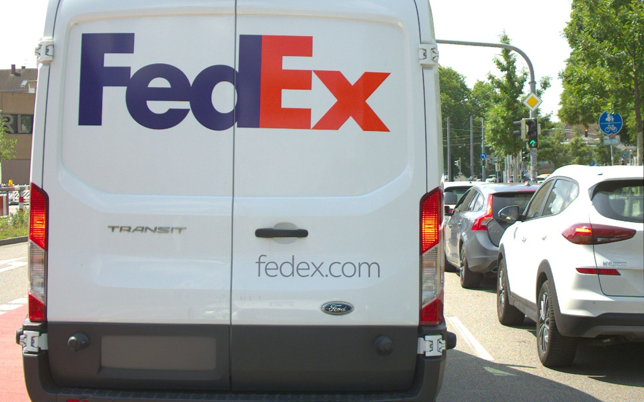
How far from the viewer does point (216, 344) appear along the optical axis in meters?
5.11

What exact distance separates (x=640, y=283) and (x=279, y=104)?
431 centimetres

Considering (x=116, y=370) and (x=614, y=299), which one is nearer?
(x=116, y=370)

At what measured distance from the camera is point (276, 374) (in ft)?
16.7

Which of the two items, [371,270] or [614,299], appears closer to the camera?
[371,270]

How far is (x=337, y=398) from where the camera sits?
5.19 metres

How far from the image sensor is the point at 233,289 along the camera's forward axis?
5163 mm

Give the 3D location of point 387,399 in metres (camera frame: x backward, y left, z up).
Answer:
(-5.07, -0.30, -0.89)

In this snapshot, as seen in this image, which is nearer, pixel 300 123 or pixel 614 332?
pixel 300 123

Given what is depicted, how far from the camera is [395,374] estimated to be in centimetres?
512

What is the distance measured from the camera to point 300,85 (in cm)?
524

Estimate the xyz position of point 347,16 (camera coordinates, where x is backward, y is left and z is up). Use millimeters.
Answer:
(-5216, -126, 816)

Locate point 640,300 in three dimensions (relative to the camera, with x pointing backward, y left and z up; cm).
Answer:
(-848, -236, -76)

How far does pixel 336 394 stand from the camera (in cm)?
509

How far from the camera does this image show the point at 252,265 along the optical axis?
5143 millimetres

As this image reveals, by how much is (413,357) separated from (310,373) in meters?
0.47

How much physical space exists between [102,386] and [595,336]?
457 centimetres

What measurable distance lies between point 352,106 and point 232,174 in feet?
2.04

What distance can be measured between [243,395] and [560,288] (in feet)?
14.9

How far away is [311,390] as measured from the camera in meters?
5.10

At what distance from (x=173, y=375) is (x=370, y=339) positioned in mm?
895
